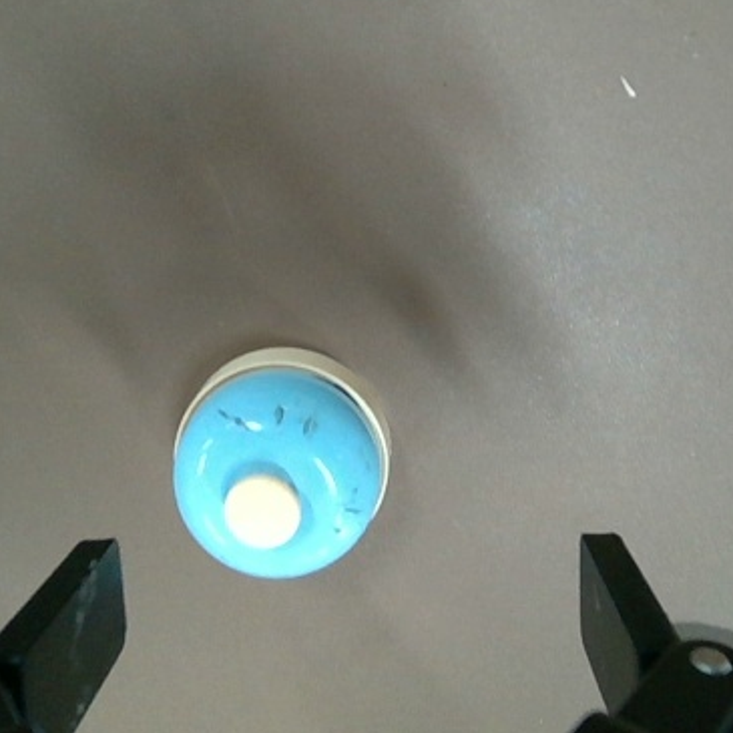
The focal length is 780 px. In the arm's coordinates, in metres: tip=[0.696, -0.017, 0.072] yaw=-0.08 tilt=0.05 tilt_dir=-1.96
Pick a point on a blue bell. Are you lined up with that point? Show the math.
Blue bell: at (282, 468)
Where the gripper would land: (362, 462)
Gap right in the picture ≈ -0.020 m
Gap up in the picture ≈ 0.002 m
Picture right, in the arm's axes = (cos(yaw), sin(yaw)) = (cos(-0.08), sin(-0.08)) = (0.997, -0.080)
Picture up, in the arm's axes = (-sin(yaw), cos(yaw)) = (0.080, 0.997)
Move = gap right * picture right + gap up * picture up = -0.020 * (0.997, -0.080) + 0.002 * (0.080, 0.997) = (-0.020, 0.004) m
New position = tip + move = (0.696, -0.017) + (-0.020, 0.004) = (0.676, -0.013) m
Distance to move = sqrt((-0.020)^2 + 0.004^2) = 0.02040 m
Lined up (within 0.02 m)? 0.02040 >= 0.02, so no
